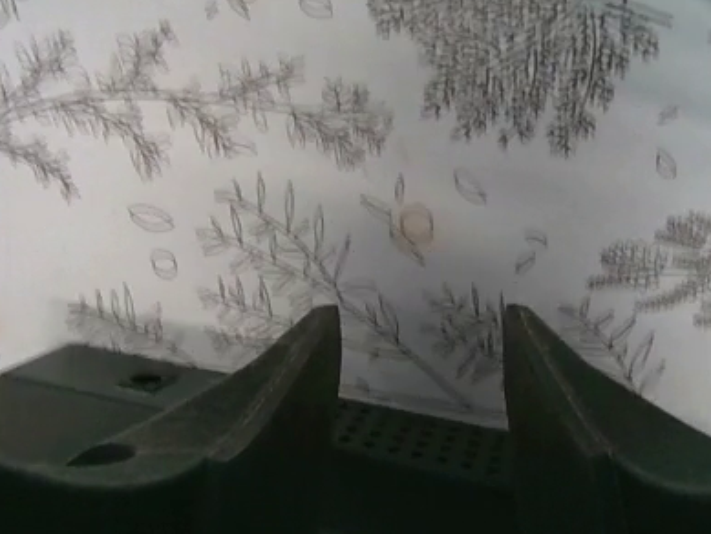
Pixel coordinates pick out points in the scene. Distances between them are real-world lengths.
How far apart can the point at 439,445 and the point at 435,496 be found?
12 mm

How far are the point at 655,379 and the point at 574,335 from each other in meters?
0.02

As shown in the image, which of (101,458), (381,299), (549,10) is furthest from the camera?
(381,299)

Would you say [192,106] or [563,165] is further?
[192,106]

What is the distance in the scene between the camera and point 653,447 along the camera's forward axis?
0.249 ft

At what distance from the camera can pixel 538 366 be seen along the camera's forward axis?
108mm

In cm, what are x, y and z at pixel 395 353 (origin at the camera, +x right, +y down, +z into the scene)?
(0.9, 1.9, 16.1)

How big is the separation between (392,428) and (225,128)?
7.6 cm

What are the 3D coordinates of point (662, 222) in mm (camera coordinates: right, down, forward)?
(62, -9, 139)

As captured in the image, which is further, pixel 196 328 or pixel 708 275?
pixel 196 328

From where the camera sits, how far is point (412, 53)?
148mm

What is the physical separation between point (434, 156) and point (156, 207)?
0.07m

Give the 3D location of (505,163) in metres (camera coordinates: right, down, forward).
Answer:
(0.031, -0.022, 0.147)

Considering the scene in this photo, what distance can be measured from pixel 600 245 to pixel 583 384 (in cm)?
5.3

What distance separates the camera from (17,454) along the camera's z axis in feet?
0.54

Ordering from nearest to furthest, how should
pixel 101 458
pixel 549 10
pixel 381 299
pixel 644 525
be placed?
pixel 644 525 → pixel 101 458 → pixel 549 10 → pixel 381 299

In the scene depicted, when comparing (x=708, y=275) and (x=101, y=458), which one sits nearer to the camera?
(x=101, y=458)

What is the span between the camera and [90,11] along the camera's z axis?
16.9cm

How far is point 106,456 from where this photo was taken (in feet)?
0.25

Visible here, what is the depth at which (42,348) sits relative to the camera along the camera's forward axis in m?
0.19

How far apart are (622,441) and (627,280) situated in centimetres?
7.2

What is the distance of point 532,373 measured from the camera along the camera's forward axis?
10.7 centimetres

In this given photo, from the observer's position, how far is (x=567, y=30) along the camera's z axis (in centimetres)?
13.8
